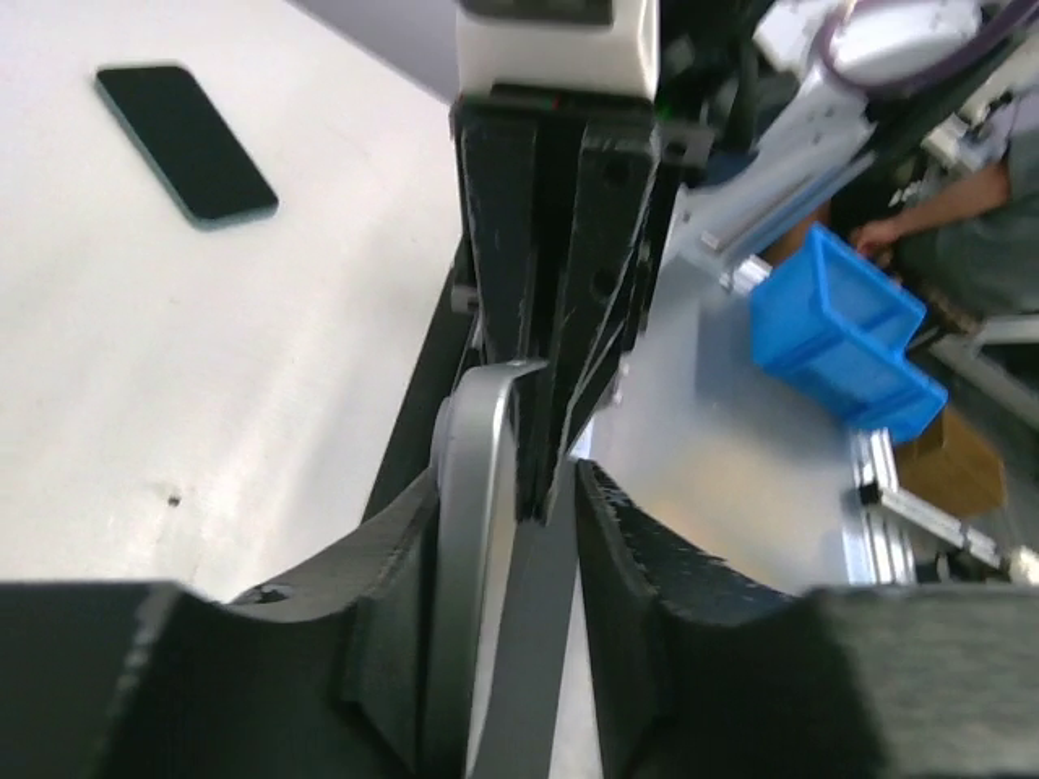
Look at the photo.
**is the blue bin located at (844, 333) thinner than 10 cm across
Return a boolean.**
false

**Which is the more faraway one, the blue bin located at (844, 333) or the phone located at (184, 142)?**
the blue bin

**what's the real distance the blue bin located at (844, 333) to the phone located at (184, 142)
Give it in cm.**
~64.2 cm

